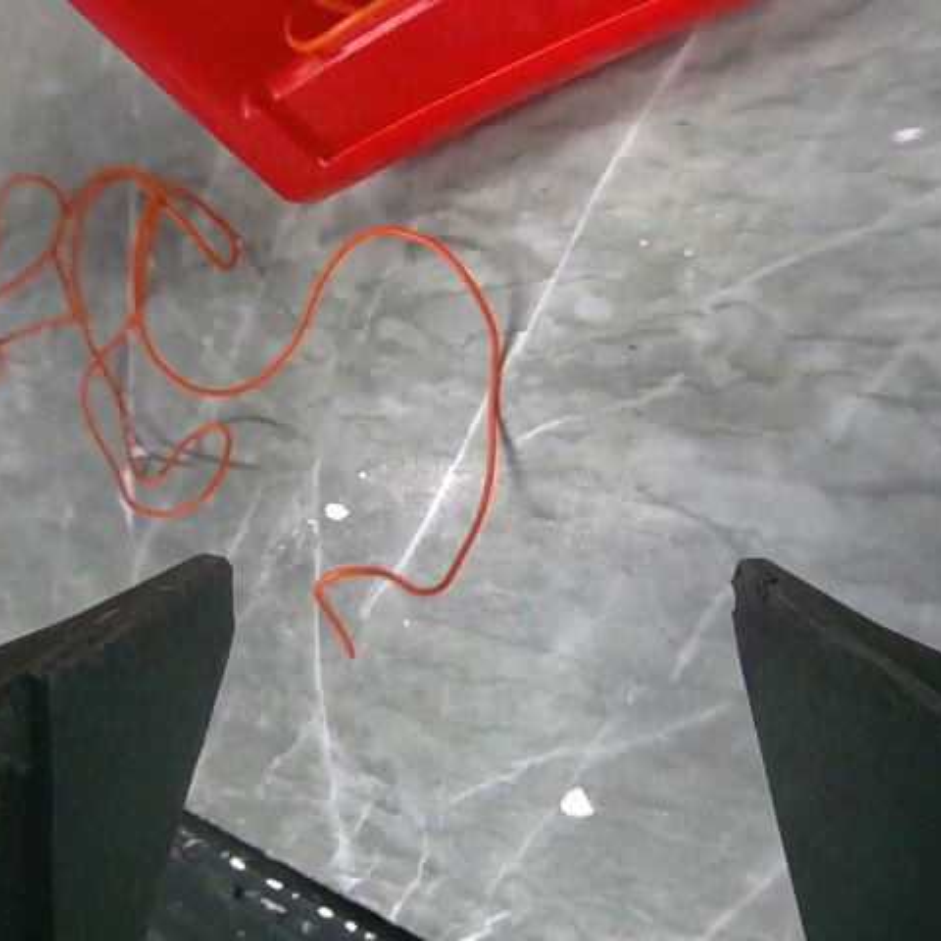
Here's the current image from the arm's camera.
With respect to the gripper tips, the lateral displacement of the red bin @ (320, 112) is 3.4cm to the left.
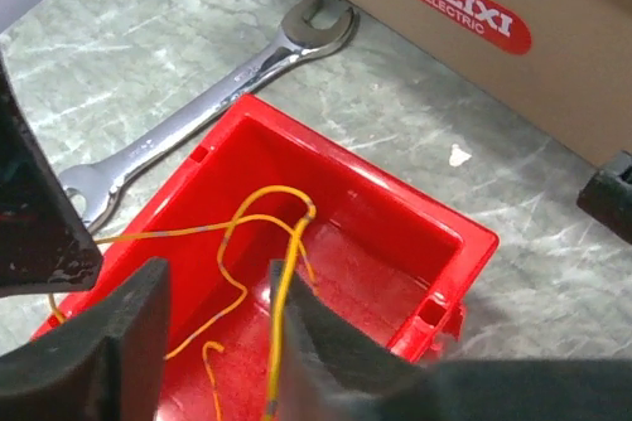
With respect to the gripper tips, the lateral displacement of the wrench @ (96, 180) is 8.2cm to the left.
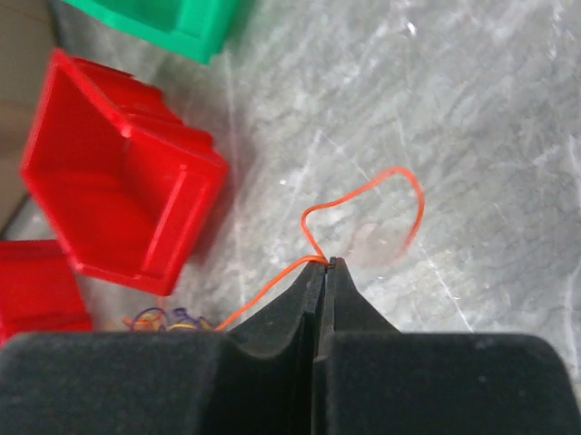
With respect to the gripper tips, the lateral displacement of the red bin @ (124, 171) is 21.2cm to the left.
